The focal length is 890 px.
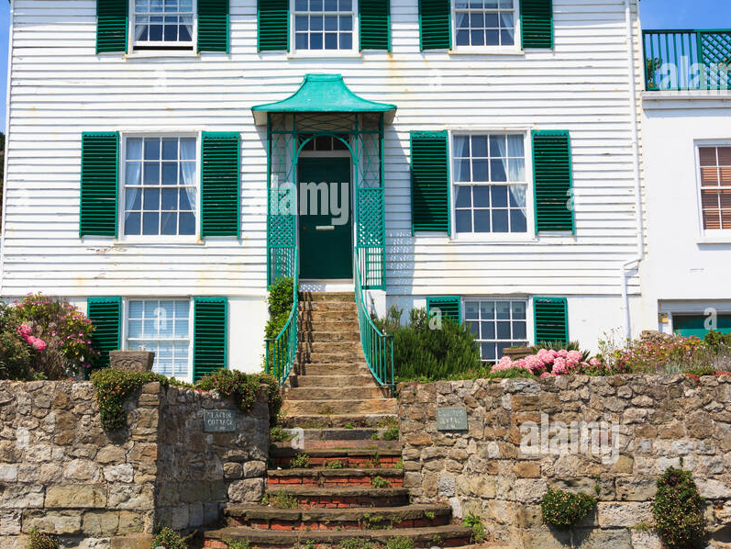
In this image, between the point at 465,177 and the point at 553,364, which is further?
the point at 465,177

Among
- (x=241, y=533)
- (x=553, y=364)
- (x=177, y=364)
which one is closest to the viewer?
(x=241, y=533)

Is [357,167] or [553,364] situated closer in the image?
[553,364]

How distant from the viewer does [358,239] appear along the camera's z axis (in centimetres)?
1447

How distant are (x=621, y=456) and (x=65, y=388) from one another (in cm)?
551

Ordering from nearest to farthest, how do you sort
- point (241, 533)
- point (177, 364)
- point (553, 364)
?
point (241, 533) → point (553, 364) → point (177, 364)

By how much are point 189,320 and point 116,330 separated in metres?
1.19

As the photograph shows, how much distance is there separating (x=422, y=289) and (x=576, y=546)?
20.9 ft

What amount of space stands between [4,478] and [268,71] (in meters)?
8.62

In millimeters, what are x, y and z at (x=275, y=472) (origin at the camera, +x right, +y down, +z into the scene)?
(-1003, 2194, 9888)

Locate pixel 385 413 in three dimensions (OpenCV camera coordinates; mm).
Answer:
(248, 1757, 11354)

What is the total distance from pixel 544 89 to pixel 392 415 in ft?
22.6

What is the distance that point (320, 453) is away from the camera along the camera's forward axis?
10.3 metres

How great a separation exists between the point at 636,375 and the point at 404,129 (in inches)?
279

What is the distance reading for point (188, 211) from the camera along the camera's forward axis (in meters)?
14.6

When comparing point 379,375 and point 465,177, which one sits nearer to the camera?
point 379,375

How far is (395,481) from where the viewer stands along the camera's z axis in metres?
10.1

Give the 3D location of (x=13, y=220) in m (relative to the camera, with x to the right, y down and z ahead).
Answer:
(-5.83, -0.88, 14.28)

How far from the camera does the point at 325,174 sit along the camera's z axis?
49.5ft

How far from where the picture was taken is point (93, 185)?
1438cm

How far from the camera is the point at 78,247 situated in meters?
14.3

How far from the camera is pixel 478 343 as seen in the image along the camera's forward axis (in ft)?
47.3

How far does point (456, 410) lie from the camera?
10.0m
